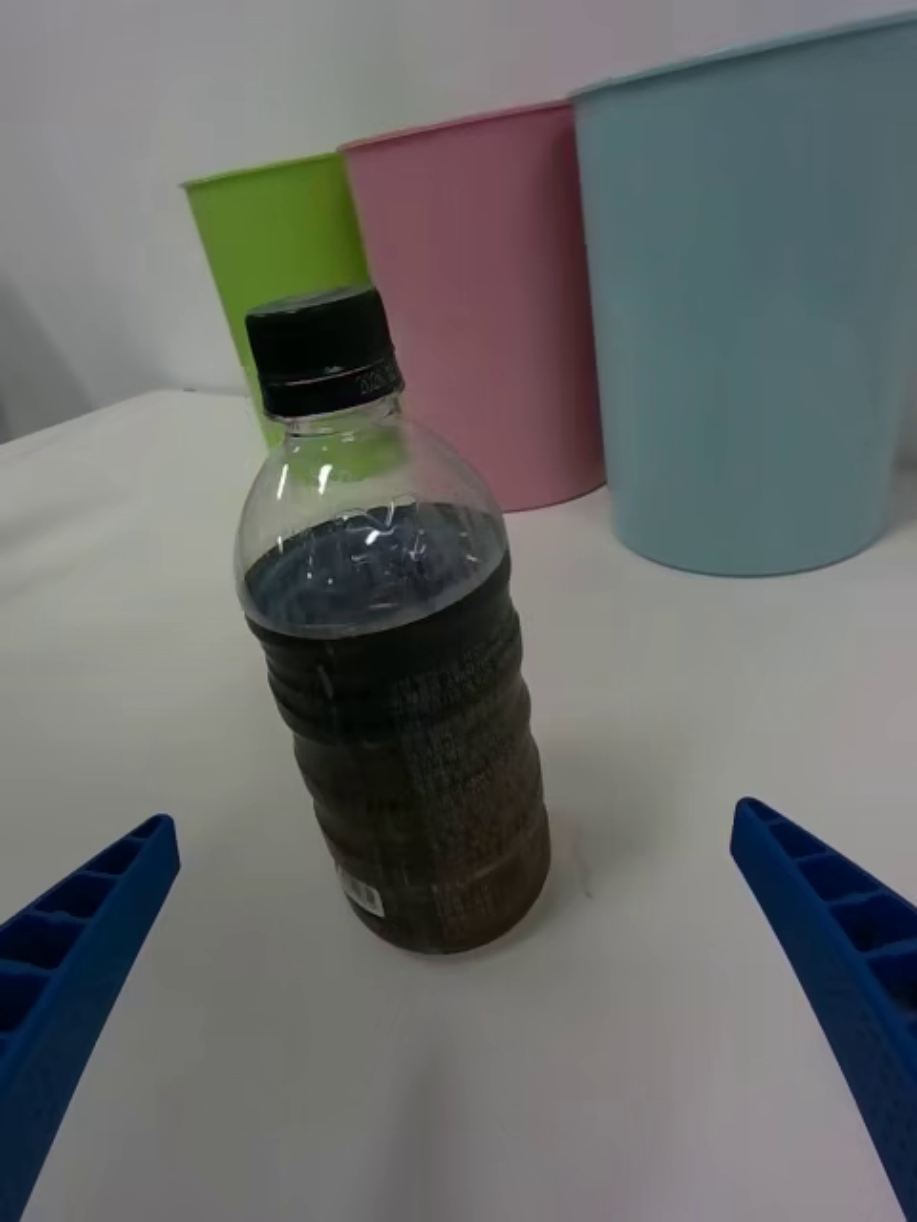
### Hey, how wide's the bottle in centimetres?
6.2

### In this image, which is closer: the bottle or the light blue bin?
bottle

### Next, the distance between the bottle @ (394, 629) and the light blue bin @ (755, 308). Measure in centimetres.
24.0

